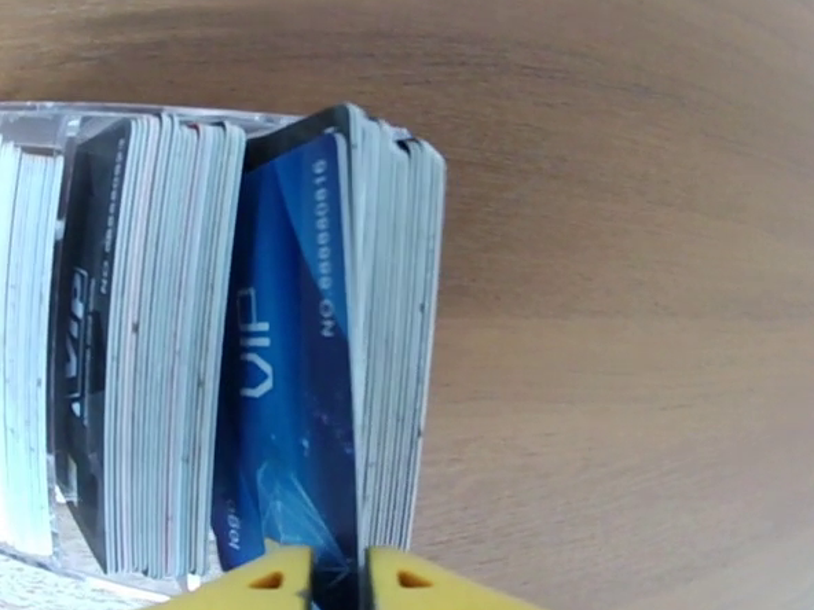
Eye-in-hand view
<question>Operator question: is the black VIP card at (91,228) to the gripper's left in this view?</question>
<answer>Yes</answer>
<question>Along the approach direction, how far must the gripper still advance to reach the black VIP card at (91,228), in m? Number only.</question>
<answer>0.033</answer>
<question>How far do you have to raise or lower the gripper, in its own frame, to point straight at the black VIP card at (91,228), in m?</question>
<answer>up 0.045</answer>
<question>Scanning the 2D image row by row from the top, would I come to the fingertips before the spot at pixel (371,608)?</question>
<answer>Yes</answer>
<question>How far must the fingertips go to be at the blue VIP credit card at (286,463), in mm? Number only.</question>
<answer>22</answer>
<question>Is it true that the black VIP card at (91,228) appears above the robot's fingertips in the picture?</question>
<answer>Yes</answer>
